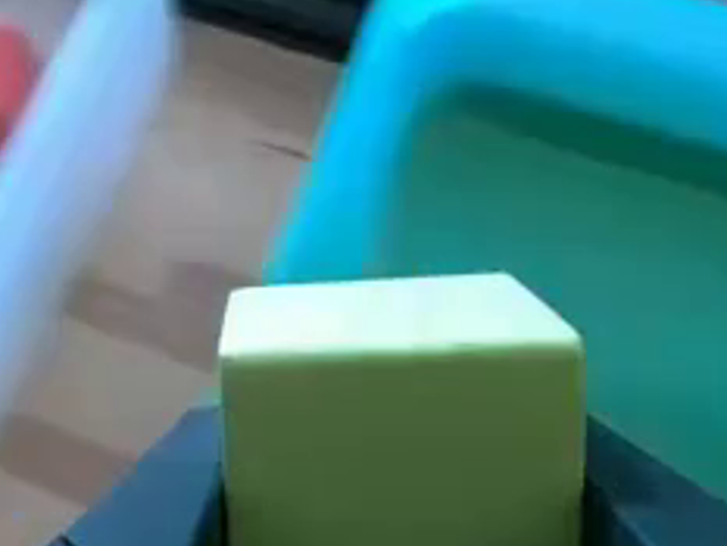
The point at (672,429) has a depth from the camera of 25.5 centimeters.
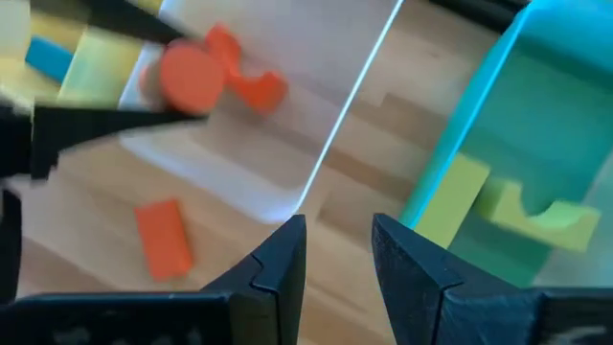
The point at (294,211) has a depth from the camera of 24.9 centimeters.
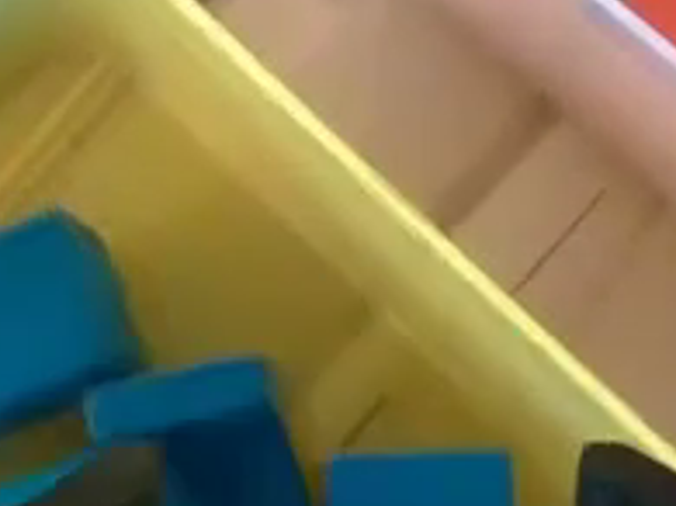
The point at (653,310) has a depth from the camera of 20.8 centimeters.
